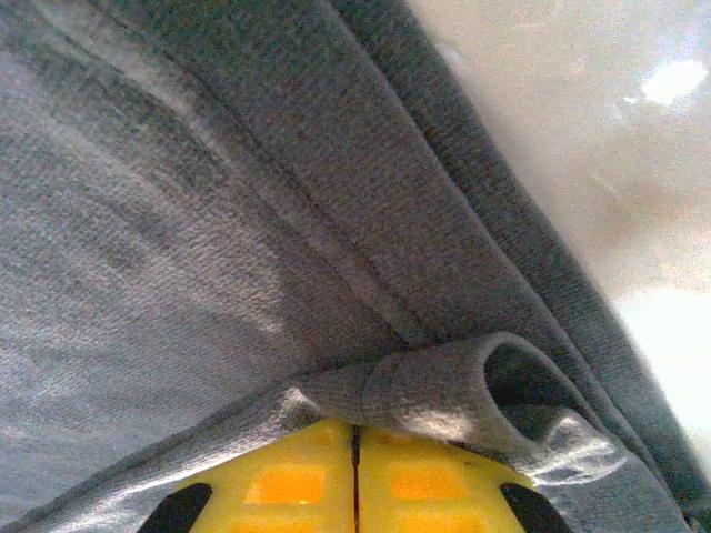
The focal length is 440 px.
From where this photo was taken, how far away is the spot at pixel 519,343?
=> Roughly 67 mm from the viewpoint.
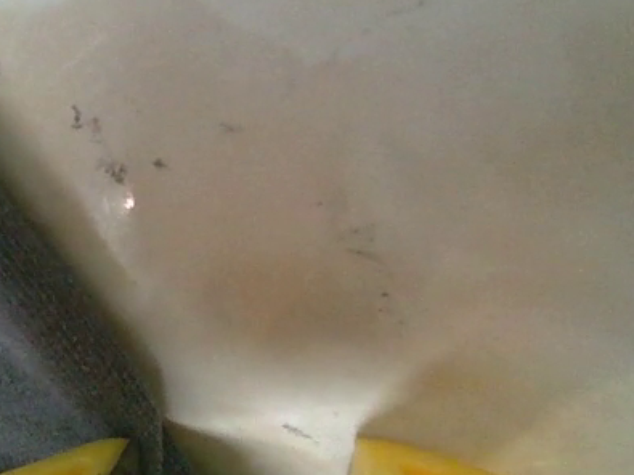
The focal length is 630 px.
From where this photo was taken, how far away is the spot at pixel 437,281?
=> Roughly 70 mm from the viewpoint.
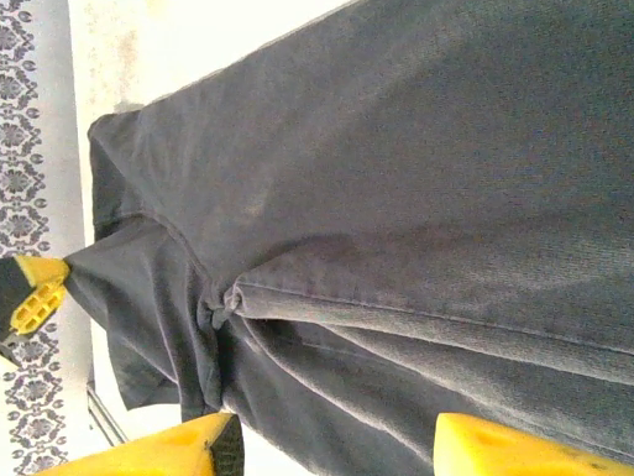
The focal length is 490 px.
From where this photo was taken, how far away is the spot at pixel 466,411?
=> Roughly 188 mm from the viewpoint.
